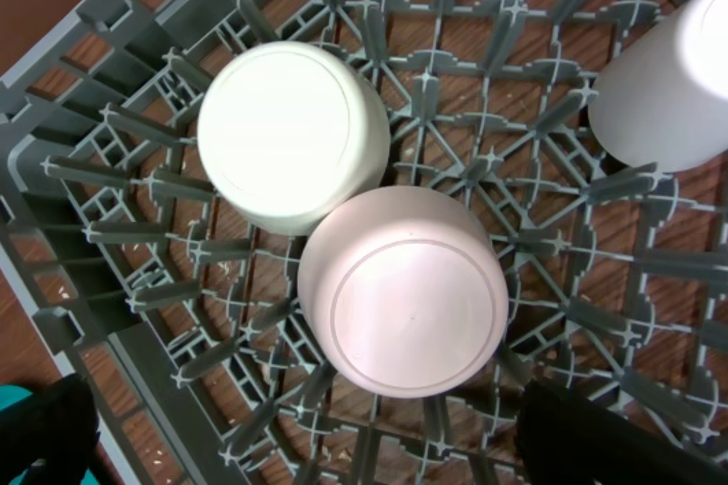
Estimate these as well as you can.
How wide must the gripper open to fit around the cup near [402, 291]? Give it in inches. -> 3.9
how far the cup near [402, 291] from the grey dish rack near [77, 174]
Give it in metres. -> 0.226
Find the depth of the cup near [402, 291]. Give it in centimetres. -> 21.7
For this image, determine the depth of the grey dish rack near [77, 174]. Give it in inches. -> 11.7
